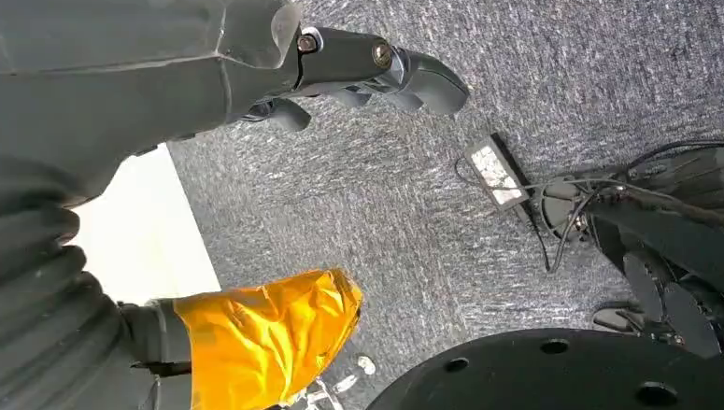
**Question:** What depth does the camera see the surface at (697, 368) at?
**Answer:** ~10.2 cm

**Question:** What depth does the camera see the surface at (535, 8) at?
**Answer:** ~54.5 cm

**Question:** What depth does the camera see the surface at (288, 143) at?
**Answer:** ~93.3 cm

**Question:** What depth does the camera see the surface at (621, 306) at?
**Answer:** ~59.1 cm

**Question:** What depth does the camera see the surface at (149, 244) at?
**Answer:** ~121.0 cm

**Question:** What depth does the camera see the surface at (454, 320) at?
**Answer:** ~78.7 cm

